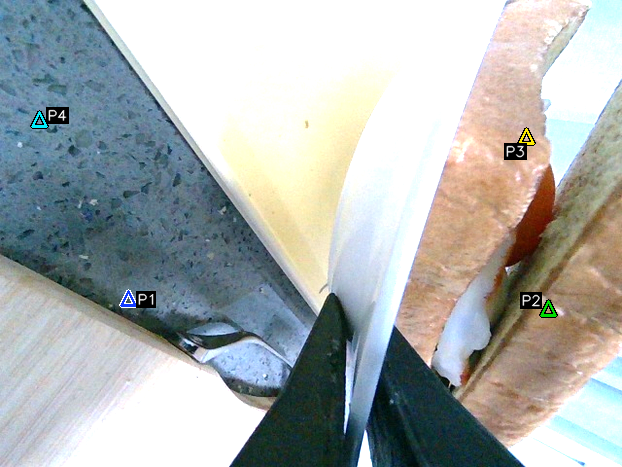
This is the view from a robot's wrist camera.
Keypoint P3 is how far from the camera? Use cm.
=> 6.8 cm
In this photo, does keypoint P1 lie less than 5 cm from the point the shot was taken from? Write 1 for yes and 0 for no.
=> 0
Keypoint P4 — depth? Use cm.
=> 7.3 cm
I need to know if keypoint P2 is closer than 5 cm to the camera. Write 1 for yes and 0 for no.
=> 0
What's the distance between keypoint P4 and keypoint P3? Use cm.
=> 9.0 cm
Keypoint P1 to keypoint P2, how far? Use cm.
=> 10.2 cm
